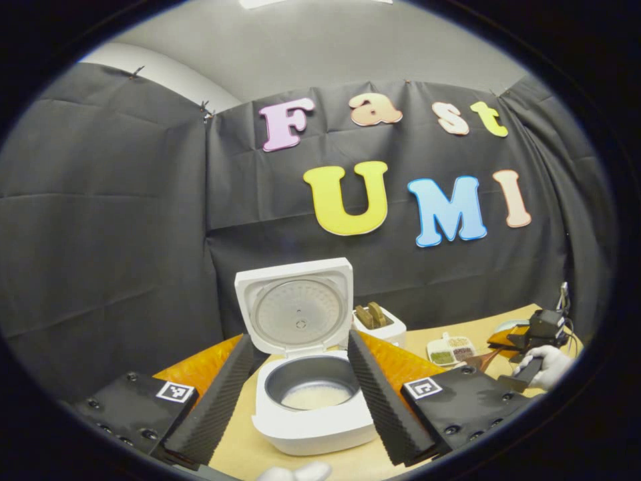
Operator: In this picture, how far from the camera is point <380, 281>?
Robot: approx. 0.894 m
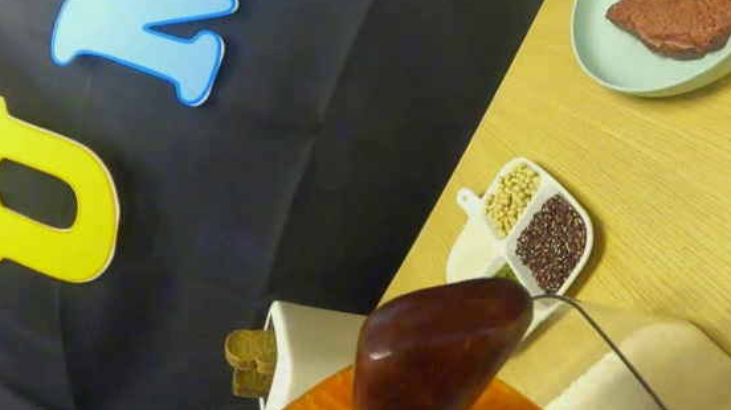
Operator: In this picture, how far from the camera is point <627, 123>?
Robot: approx. 0.278 m
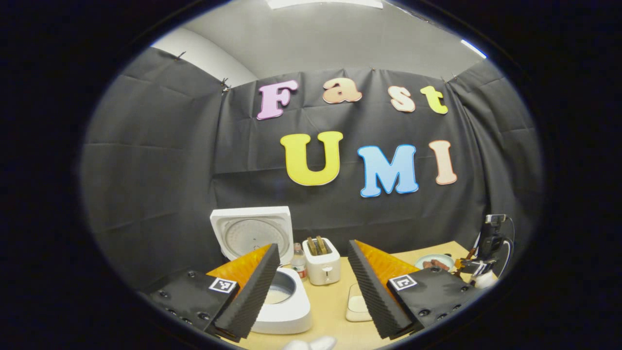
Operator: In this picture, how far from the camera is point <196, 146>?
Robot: approx. 0.833 m
